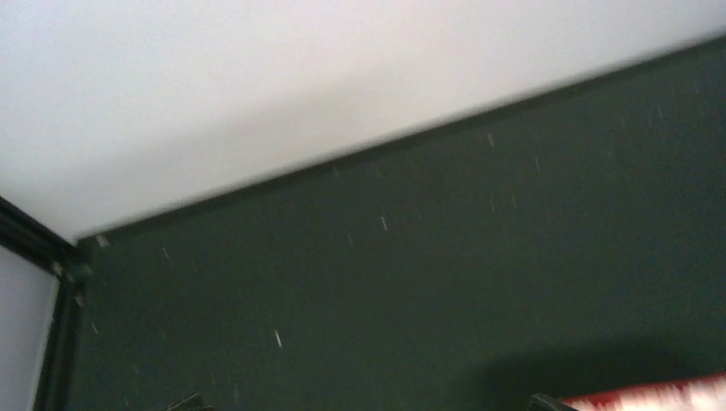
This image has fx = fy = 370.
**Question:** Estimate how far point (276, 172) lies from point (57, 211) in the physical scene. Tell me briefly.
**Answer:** Somewhere around 249 mm.

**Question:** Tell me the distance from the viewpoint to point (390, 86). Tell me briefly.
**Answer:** Depth: 435 mm.

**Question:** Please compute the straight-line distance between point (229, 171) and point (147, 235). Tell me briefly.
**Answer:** Around 115 mm, point to point.

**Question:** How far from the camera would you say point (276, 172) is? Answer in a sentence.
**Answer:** Point (276, 172) sits about 446 mm away.

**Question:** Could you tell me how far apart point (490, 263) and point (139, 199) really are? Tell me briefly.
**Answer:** 401 mm

